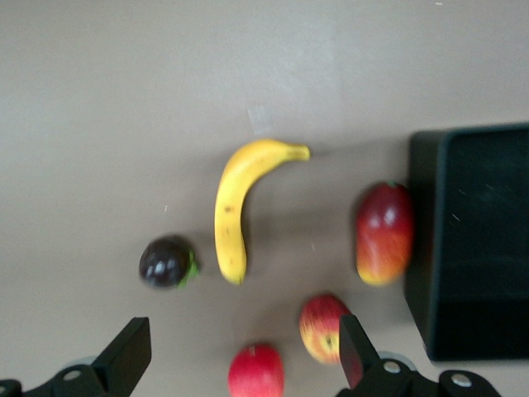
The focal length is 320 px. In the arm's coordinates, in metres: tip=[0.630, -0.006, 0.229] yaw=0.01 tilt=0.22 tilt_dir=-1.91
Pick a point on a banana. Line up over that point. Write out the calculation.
Banana: at (258, 157)
Where the gripper would land: (273, 196)
Gap right in the picture ≈ -0.013 m
Gap up in the picture ≈ 0.053 m
Picture right, in the arm's axes = (cos(yaw), sin(yaw)) = (cos(0.01), sin(0.01)) = (1.000, 0.010)
Picture up, in the arm's axes = (-sin(yaw), cos(yaw)) = (-0.010, 1.000)
Move = gap right × picture right + gap up × picture up = -0.013 × (1.000, 0.010) + 0.053 × (-0.010, 1.000) = (-0.014, 0.053) m
New position = tip + move = (0.630, -0.006) + (-0.014, 0.053) = (0.616, 0.047) m
Distance to move = √((-0.014)² + 0.053²) = 0.055 m
Lined up before moving (within 0.02 m)? 0.055 ≥ 0.02, so no
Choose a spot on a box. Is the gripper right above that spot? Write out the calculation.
Box: at (467, 275)
Where the gripper would land: (273, 196)
Gap right in the picture ≈ 0.245 m
Gap up in the picture ≈ -0.102 m
Picture right, in the arm's axes = (cos(yaw), sin(yaw)) = (cos(0.01), sin(0.01)) = (1.000, 0.010)
Picture up, in the arm's axes = (-sin(yaw), cos(yaw)) = (-0.010, 1.000)
Move = gap right × picture right + gap up × picture up = 0.245 × (1.000, 0.010) + (-0.102) × (-0.010, 1.000) = (0.246, -0.100) m
New position = tip + move = (0.630, -0.006) + (0.246, -0.100) = (0.876, -0.106) m
Distance to move = √(0.246² + (-0.100)²) = 0.266 m
Lined up (within 0.02 m)? 0.266 ≥ 0.02, so no
